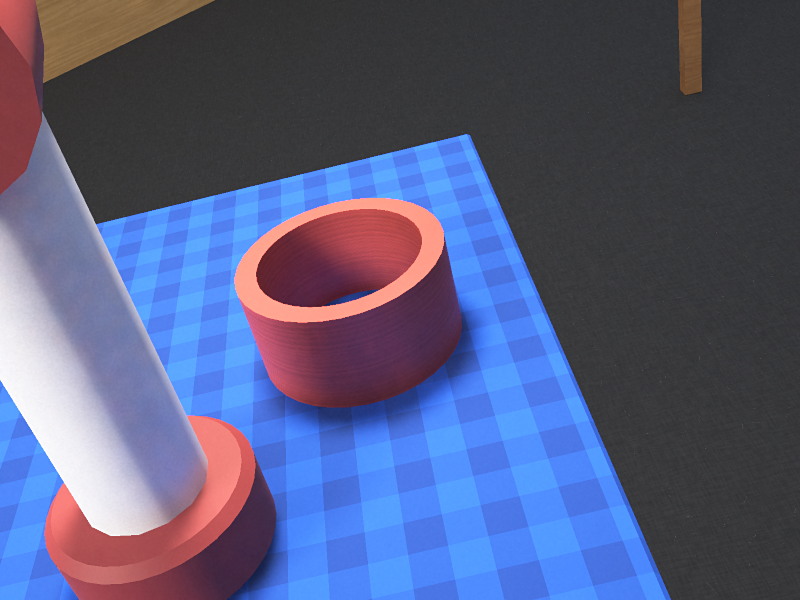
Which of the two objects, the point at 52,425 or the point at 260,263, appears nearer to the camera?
the point at 52,425

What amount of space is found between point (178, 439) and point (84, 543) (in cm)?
5.0

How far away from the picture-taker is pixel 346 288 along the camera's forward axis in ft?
1.497

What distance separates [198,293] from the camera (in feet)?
1.605

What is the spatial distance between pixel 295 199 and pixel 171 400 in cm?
26.8

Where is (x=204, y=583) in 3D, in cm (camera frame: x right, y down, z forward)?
(-6.7, 9.7, 30.7)

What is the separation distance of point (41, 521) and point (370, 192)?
265mm

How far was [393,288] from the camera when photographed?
370mm

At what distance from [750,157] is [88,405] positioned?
74.54 inches

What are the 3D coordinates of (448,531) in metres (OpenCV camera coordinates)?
(0.018, 0.084, 0.325)

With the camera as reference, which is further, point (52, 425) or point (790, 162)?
point (790, 162)

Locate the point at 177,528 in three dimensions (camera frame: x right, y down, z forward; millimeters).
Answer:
(-76, 78, 305)

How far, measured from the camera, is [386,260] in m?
0.444

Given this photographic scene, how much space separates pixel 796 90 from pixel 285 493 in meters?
2.105

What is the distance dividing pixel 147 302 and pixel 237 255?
0.187 feet

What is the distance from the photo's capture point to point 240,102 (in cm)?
278.9

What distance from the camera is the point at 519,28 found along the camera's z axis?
9.208 ft

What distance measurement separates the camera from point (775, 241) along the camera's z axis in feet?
5.512

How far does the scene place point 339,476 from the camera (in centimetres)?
35.8

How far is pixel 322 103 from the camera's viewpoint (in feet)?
8.694

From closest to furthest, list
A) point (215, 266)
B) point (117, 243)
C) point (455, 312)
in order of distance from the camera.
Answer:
1. point (455, 312)
2. point (215, 266)
3. point (117, 243)

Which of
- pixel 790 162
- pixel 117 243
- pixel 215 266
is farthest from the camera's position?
pixel 790 162
